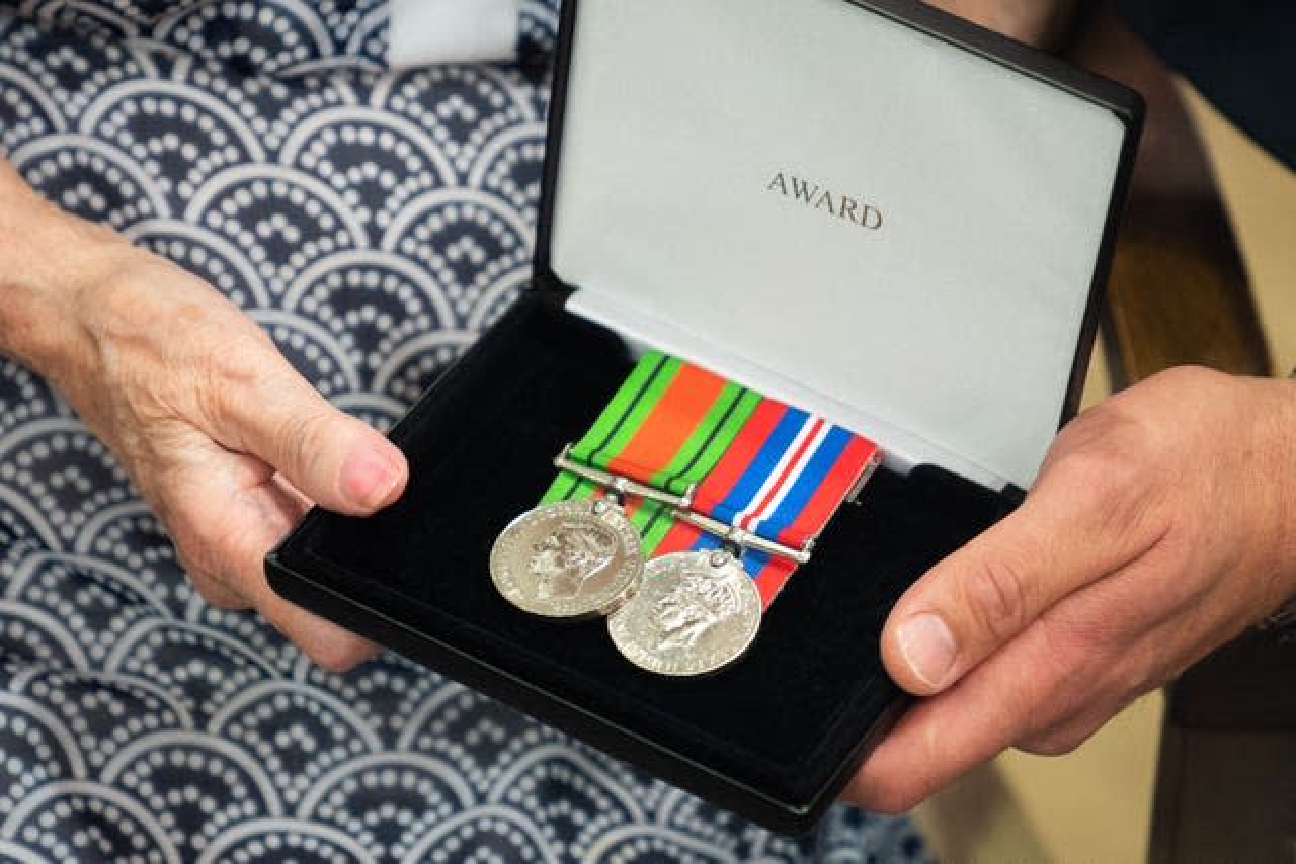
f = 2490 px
depth to the green and orange striped ribbon at (x=659, y=438) (centimetres):
63.0
the green and orange striped ribbon at (x=659, y=438) / the silver medal at (x=689, y=616) distance (centimetres):
6.2
distance camera to the silver medal at (x=689, y=616) (centimetres):
58.5
depth reading for pixel (x=1074, y=353) (centimetres):
58.7
